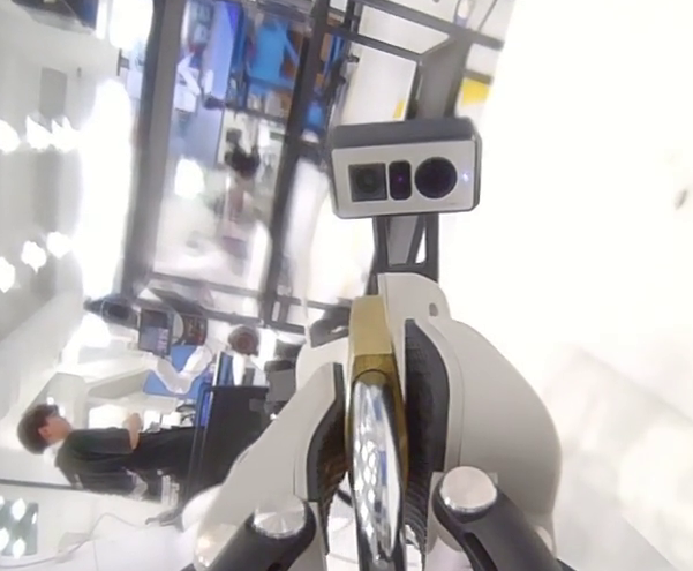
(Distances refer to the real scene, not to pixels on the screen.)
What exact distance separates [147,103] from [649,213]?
129.0 cm

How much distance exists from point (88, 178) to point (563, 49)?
5.576m

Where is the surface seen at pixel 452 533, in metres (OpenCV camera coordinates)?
(0.017, 0.040, 0.085)

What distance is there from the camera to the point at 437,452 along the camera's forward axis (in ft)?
0.380

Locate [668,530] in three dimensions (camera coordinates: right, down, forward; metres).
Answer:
(0.183, 0.138, 0.284)

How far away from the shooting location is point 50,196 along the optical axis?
5517mm

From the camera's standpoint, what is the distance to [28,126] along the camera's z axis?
17.188 ft

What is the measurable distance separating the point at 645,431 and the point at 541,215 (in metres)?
0.235

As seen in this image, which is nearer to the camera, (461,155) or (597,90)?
(461,155)

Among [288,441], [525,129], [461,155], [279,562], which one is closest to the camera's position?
[279,562]

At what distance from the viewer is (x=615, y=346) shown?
1.200 feet

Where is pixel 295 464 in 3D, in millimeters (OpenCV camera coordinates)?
(-10, 35, 104)

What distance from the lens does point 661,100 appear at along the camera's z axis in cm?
37.3

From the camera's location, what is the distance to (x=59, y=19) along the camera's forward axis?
474.9cm

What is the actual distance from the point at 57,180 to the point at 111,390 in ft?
7.335

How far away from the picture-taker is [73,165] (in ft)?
17.829

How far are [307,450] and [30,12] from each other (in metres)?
5.686

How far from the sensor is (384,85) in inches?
143.16

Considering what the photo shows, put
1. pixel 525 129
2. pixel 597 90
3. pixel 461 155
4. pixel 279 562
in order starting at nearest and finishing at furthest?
1. pixel 279 562
2. pixel 461 155
3. pixel 597 90
4. pixel 525 129

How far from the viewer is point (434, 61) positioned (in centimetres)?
143.7

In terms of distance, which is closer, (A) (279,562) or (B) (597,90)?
(A) (279,562)

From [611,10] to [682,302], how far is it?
26.3 cm
